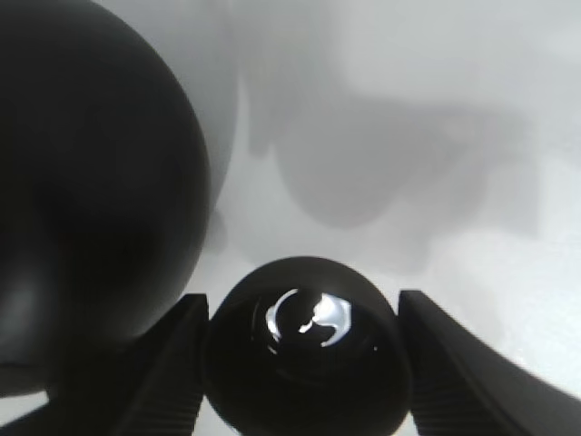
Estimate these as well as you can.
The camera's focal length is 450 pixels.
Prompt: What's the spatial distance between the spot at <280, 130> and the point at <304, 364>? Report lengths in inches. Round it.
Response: 3 in.

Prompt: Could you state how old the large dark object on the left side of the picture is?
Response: The age of that object cannot be determined from the photo.

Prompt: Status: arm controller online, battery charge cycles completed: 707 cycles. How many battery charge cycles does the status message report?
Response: 707 cycles.

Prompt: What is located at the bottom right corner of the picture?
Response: A black gripper finger.

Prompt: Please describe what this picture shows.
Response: A glossy, dark rounded object is positioned between two black gripper fingers above a pale surface bearing soft shadows, with a larger dark rounded object on the left.

